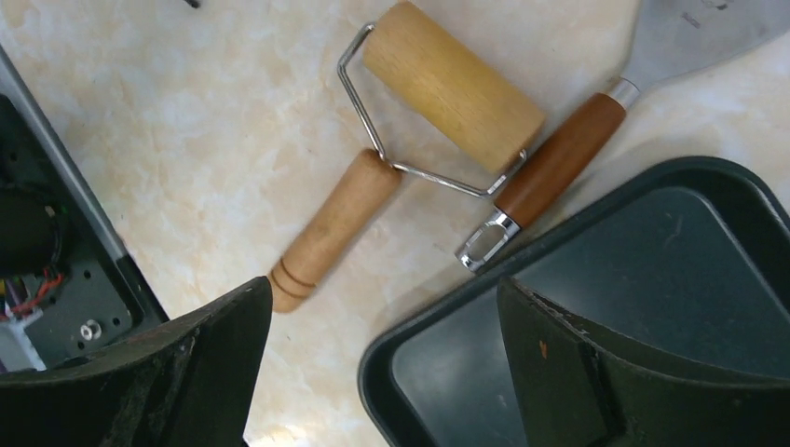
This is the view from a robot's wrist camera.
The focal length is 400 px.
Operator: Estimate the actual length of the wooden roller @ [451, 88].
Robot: It's 9.3 centimetres long.
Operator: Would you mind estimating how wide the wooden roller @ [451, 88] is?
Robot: Best guess: 3.7 centimetres.
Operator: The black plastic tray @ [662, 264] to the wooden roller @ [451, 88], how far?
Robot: 15.2 centimetres or so.
